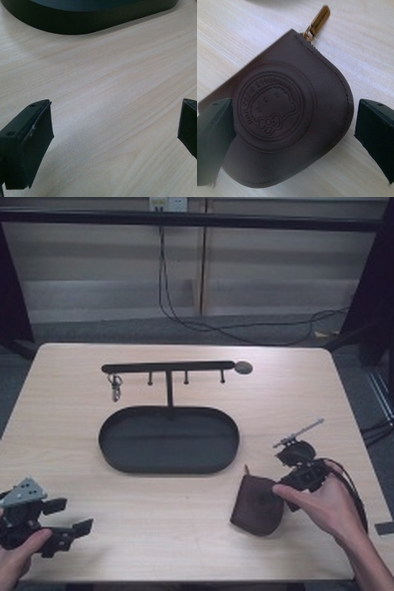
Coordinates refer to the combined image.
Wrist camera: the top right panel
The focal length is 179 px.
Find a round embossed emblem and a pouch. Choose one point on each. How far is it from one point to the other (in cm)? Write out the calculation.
Round embossed emblem: pixel (271, 107), depth ≈ 12.6 cm
Pouch: pixel (286, 111), depth ≈ 12.3 cm
Difference in the image plane ≈ 1.1 cm
Depth difference = 12.6 − 12.3 = 0.3 cm
Straight-line distance = √(difference in the image plane² + depth difference²) = √(1.1² + 0.3²) = 1.1 cm
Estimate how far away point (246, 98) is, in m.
0.130
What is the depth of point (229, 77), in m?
0.165
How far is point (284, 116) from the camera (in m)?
0.124
